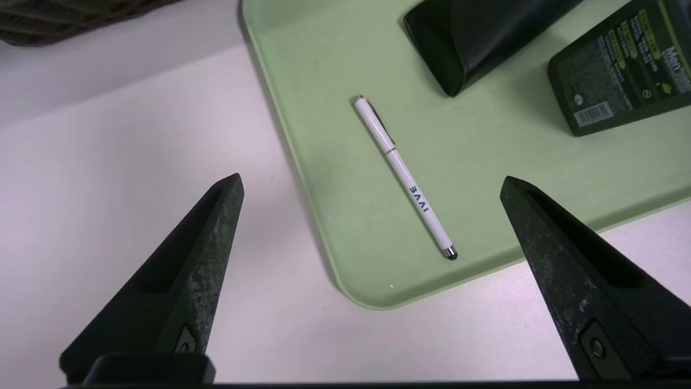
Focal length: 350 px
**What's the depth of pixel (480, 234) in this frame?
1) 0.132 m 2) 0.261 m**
2

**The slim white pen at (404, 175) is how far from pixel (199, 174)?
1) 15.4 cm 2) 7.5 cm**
1

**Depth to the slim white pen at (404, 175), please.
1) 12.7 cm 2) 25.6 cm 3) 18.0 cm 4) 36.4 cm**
2

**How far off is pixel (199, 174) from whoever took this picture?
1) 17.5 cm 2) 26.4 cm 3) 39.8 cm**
2

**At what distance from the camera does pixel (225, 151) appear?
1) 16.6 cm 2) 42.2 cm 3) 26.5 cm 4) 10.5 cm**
3

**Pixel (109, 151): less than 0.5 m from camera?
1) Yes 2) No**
1

